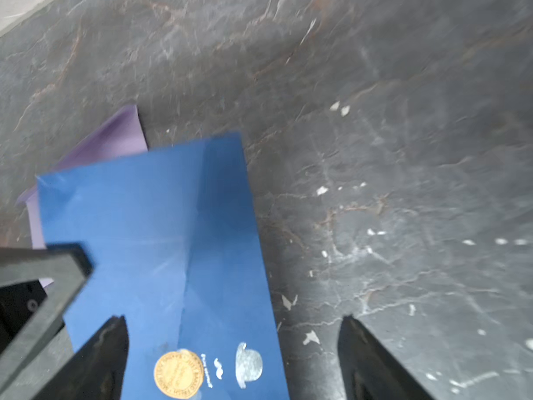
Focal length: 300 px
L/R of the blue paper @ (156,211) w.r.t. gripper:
Left.
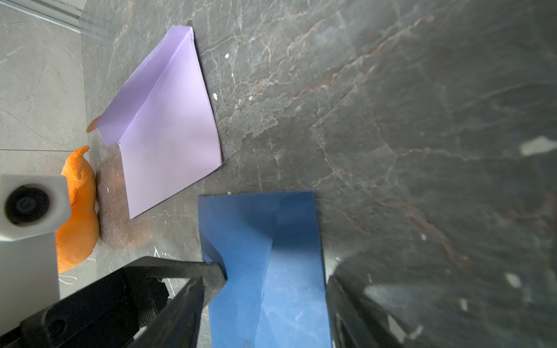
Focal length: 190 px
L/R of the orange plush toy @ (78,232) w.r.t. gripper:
Left.
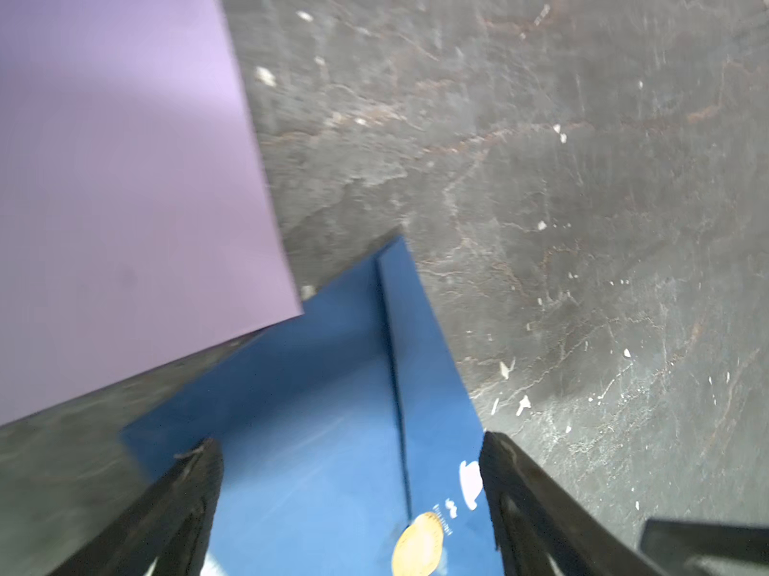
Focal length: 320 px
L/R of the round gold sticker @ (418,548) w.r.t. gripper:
Right.
